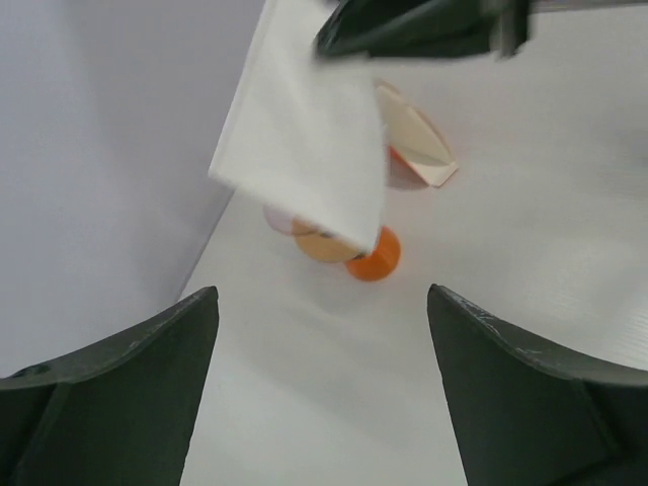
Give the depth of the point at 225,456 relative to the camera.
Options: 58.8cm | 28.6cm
58.8cm
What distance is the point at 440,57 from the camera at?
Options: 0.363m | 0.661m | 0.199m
0.199m
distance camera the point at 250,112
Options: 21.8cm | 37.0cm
21.8cm
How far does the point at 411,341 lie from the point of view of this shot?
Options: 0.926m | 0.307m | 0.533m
0.533m
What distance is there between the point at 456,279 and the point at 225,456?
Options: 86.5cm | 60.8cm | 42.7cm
42.7cm
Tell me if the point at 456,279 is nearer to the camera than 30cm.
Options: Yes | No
No
